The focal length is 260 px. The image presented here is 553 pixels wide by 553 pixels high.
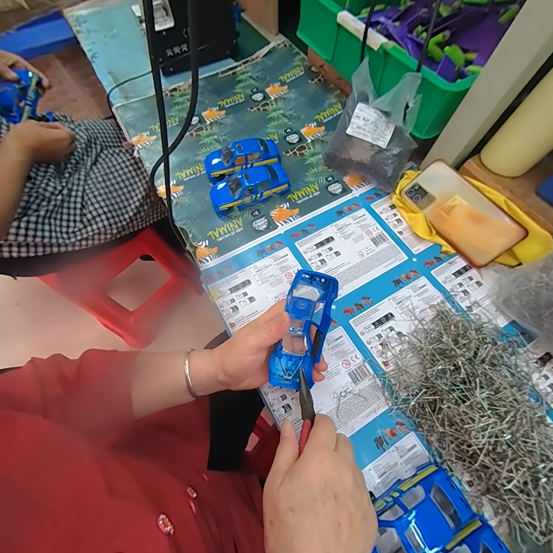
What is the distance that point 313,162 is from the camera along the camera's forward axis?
0.467 metres

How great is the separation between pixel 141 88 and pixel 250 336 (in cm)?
58.9

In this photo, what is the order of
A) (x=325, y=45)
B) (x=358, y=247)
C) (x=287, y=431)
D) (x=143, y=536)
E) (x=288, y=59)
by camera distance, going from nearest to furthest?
(x=143, y=536)
(x=287, y=431)
(x=358, y=247)
(x=325, y=45)
(x=288, y=59)

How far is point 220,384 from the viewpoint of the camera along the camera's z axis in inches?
11.39

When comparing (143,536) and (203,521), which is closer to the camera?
(143,536)

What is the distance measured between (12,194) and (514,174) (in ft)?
2.469

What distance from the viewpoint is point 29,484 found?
0.171m

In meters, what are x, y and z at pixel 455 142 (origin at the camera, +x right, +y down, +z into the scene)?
(0.258, -0.192, 0.370)

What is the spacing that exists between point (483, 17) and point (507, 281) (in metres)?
0.430

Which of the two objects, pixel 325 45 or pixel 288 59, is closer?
pixel 325 45

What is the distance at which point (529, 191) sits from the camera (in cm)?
35.8

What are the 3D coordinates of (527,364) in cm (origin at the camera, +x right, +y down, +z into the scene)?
(31.3, 10.9, 32.1)

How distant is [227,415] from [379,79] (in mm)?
634

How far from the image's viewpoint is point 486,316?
13.72 inches

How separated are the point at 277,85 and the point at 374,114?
26.6cm

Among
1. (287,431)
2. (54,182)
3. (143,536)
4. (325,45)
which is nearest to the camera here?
(143,536)

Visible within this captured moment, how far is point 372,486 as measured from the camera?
0.901ft

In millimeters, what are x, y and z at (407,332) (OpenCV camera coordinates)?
(173, 74, 339)

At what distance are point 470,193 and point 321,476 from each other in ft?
1.348

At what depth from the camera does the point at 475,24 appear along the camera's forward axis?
1.358ft

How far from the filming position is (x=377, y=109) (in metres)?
0.400

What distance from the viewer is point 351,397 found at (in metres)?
0.311
